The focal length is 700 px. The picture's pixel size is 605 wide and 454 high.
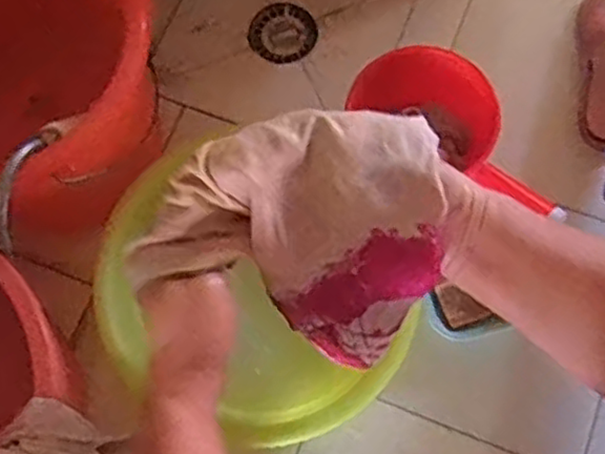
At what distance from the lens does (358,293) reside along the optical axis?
439 millimetres

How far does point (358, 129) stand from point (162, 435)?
0.193 m

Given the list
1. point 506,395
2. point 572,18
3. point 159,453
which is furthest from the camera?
point 572,18

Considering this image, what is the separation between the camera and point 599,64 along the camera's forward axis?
0.822 metres

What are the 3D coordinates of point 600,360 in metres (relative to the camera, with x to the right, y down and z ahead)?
(0.162, 0.073, 0.383)

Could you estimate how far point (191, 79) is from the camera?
0.960m

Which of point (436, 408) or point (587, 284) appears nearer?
point (587, 284)

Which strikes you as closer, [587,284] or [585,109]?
[587,284]

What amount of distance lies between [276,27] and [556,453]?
2.076ft

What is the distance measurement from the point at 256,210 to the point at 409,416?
50.1cm

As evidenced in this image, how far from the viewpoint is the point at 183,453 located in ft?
1.169

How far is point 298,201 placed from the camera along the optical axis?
1.258 ft

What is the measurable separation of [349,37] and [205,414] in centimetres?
68.3

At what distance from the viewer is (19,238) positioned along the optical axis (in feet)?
2.794

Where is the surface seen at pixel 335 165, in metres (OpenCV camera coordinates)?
(0.018, -0.034, 0.386)

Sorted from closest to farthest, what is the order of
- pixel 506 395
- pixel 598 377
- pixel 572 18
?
pixel 598 377 → pixel 506 395 → pixel 572 18

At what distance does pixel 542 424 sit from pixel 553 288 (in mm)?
451

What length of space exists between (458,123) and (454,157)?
4.0cm

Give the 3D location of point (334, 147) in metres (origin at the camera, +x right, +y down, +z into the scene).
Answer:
(0.018, -0.044, 0.389)

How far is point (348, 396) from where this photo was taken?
72.3 cm

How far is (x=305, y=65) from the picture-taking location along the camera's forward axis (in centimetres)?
93.8

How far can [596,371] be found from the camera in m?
0.387
